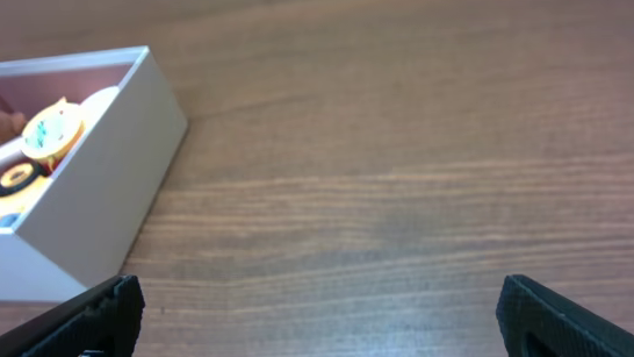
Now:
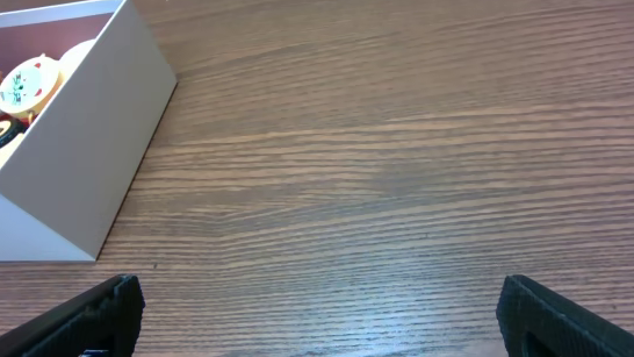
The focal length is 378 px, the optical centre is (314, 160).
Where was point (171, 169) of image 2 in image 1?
[181, 212]
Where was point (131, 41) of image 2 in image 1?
[149, 90]
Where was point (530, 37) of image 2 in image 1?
[524, 92]
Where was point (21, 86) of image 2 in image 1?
[44, 131]
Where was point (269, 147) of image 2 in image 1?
[276, 193]
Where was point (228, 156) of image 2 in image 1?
[236, 201]
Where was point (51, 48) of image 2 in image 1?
[73, 94]
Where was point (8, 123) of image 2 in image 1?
[30, 167]
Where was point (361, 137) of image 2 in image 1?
[364, 186]
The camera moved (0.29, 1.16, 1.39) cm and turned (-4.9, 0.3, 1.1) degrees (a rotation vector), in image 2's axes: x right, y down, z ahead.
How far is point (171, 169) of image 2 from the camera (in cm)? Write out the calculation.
In image 1: (181, 212)
Lens distortion: small
Corrected for the turn = (181, 212) rotated by (4.9, -0.3, -1.1) degrees = (181, 182)
Parallax in y = 182 − 169 = 13 px
Pixels from centre = 182 − 160 = 22 px
Depth = (focal length × move down − pixels from centre × move ahead) / parallax = (378 × 1.16 − 22 × 1.39) / 13 = (438.48 − 30.58) / 13 = 407.9 / 13 = 31.4 cm
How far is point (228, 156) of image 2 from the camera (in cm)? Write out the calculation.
In image 1: (236, 201)
Lens distortion: small
Corrected for the turn = (236, 201) rotated by (4.9, -0.3, -1.1) degrees = (235, 170)
Parallax in y = 170 − 156 = 14 px
Pixels from centre = 170 − 160 = 10 px
Depth = (focal length × move down − pixels from centre × move ahead) / parallax = (378 × 1.16 − 10 × 1.39) / 14 = (438.48 − 13.9) / 14 = 424.58 / 14 = 30.3 cm
